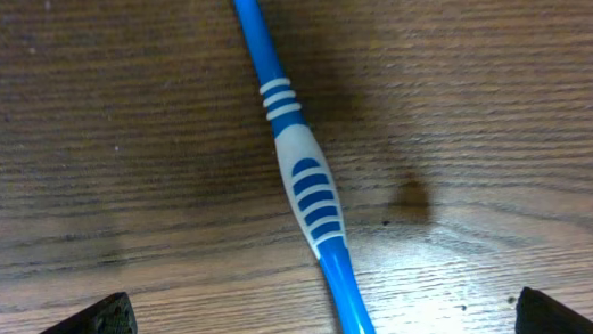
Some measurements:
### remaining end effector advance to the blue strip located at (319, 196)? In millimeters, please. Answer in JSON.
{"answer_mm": 16}

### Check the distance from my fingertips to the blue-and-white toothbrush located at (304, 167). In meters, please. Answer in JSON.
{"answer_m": 0.04}

